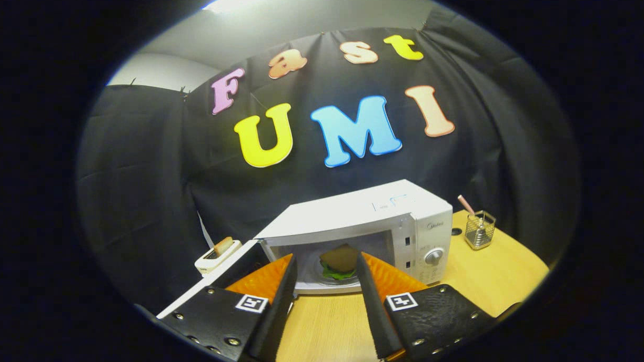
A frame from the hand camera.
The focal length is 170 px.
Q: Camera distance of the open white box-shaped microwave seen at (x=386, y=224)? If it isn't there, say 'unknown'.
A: 28.3cm.
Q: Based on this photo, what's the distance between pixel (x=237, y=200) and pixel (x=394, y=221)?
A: 80.9cm.
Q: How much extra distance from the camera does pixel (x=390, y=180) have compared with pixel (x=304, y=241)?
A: 38.7cm.
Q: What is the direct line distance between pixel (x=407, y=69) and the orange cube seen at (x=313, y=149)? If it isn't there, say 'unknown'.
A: unknown
